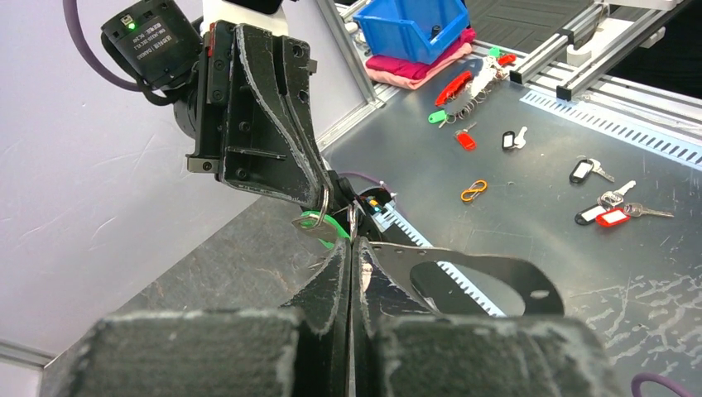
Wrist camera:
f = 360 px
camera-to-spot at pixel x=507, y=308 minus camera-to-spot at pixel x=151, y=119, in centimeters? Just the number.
-22.5
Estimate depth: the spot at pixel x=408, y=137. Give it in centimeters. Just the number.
78.4
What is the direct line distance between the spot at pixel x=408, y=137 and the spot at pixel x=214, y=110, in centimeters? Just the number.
59.4
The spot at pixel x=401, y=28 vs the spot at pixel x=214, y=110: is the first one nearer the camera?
No
